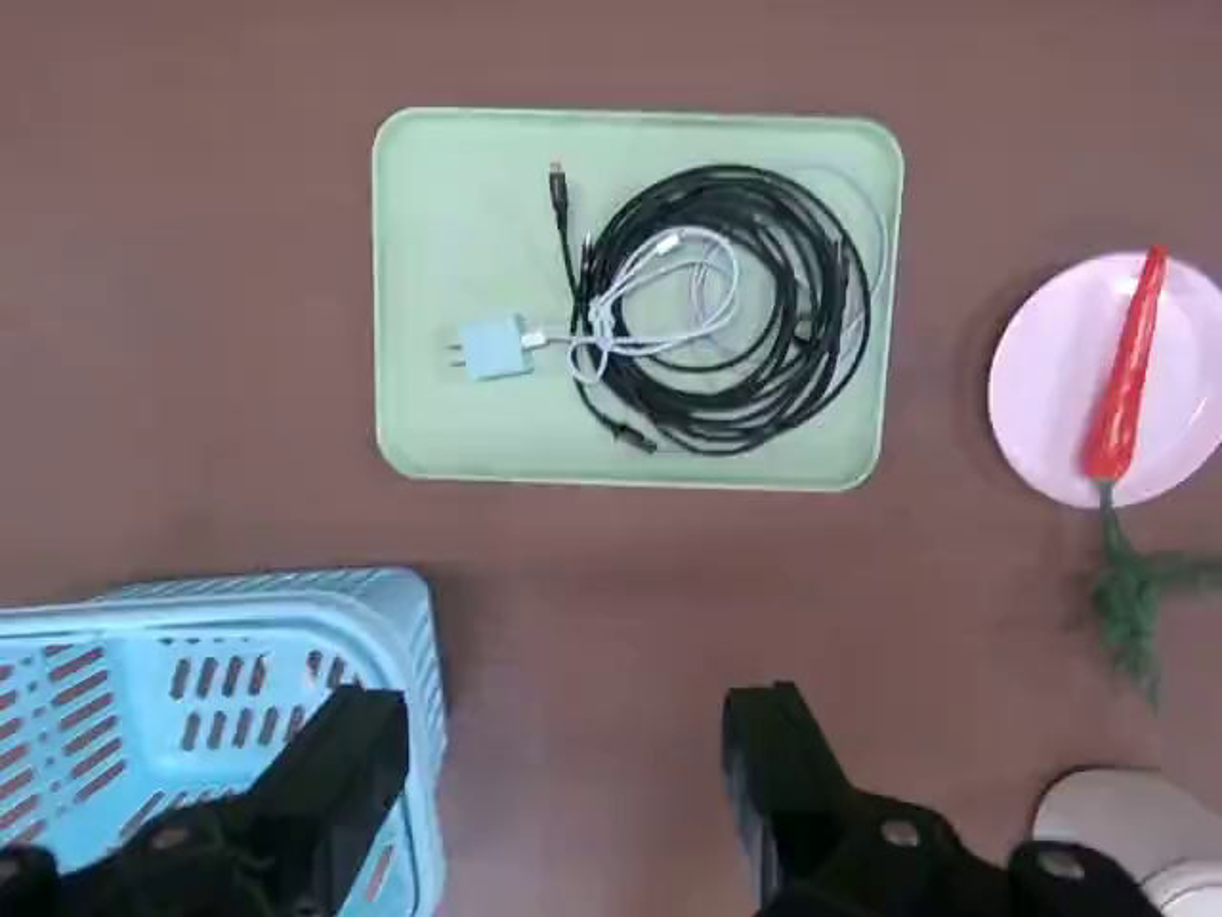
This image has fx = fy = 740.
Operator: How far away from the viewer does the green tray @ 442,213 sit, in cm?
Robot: About 53.8 centimeters
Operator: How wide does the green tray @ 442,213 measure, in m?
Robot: About 0.270 meters
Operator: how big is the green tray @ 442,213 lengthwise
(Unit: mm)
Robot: About 383 millimeters
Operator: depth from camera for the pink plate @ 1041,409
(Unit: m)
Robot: About 0.550 meters
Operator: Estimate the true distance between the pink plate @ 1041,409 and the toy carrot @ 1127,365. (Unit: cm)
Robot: About 6.3 centimeters
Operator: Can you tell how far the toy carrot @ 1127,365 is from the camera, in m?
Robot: About 0.528 meters
